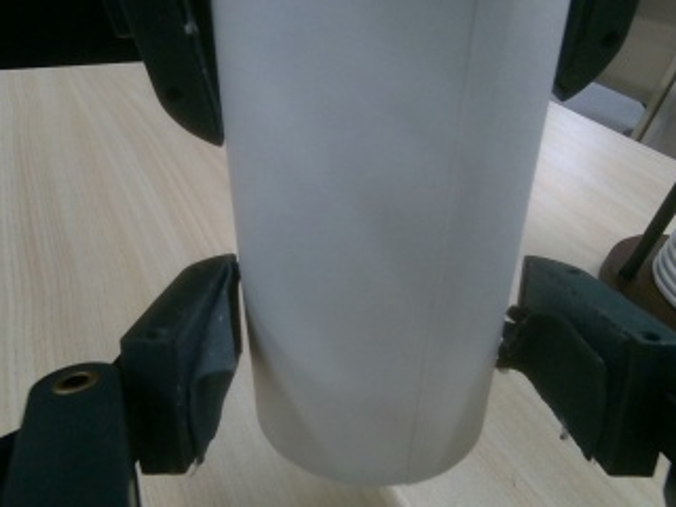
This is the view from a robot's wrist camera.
Prompt: Looking at this photo, what's the depth of the cup wall near (364, 210)? Use centimetres. Roughly is fine. Write numbers in words.
Response: Six centimetres

Prompt: Is it the case that pixel (438, 339) lies farther from the camera than pixel (3, 182)? Return a boolean.
Response: False

Prompt: Please identify which of pixel (60, 70) and pixel (163, 170) is nearest the camera.
Response: Pixel (163, 170)

Prompt: If I'm looking through this camera, how far away is pixel (605, 146)? Use centimetres. Roughly is fine. Write numbers in words.
Response: Thirty-seven centimetres

Prompt: Range to pixel (588, 134)? Use centimetres. Roughly is fine. Write numbers in words.
Response: Thirty-nine centimetres

